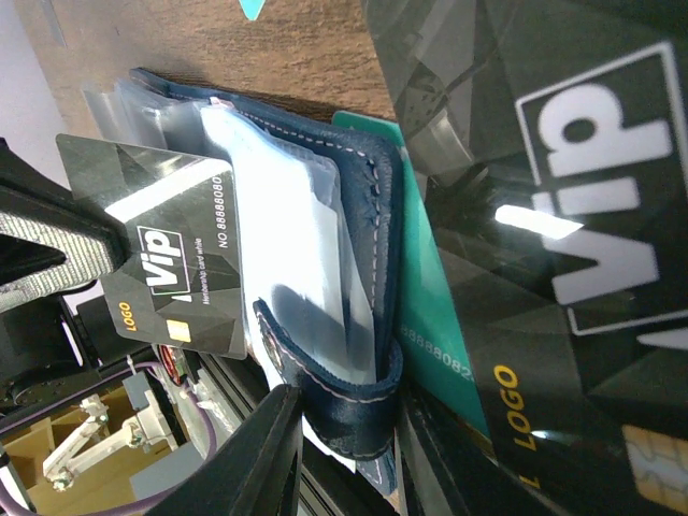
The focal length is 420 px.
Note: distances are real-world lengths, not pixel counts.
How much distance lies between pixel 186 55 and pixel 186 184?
1.60 inches

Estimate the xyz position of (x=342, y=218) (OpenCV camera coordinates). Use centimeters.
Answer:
(0.0, -0.7, 7.6)

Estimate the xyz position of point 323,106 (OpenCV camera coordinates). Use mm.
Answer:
(-4, -29, 81)

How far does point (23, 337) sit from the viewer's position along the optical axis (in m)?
0.332

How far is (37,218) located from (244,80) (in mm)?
81

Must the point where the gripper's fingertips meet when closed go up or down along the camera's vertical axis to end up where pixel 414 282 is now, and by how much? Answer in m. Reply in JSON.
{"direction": "up", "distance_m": 0.030}

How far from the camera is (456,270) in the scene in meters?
0.067

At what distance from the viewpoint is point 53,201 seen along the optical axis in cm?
13.5

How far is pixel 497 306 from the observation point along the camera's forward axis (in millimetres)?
63

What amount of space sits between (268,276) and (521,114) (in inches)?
2.95

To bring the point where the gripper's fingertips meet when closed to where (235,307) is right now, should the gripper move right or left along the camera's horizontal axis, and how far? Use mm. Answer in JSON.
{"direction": "left", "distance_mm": 39}

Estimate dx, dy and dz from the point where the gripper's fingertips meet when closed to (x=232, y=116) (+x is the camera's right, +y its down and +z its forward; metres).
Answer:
(-0.028, -0.068, 0.005)

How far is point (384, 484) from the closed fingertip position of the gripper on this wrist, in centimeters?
3.1

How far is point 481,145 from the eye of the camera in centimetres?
5.5

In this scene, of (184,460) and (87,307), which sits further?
(184,460)

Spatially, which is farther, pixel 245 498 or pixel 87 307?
pixel 87 307

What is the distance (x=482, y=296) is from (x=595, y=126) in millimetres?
29

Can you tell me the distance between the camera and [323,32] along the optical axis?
7.3 cm

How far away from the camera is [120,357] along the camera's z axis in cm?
39.1

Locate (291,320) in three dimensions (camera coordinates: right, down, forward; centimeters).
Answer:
(-1.2, 1.5, 10.0)

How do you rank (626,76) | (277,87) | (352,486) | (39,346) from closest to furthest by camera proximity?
(626,76), (277,87), (352,486), (39,346)

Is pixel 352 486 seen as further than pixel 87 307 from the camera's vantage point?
No

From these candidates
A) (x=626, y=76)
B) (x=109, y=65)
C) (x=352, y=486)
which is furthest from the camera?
(x=109, y=65)

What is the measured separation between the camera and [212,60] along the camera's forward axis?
0.370 feet

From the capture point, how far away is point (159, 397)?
127.1 centimetres

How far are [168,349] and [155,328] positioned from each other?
0.241 meters
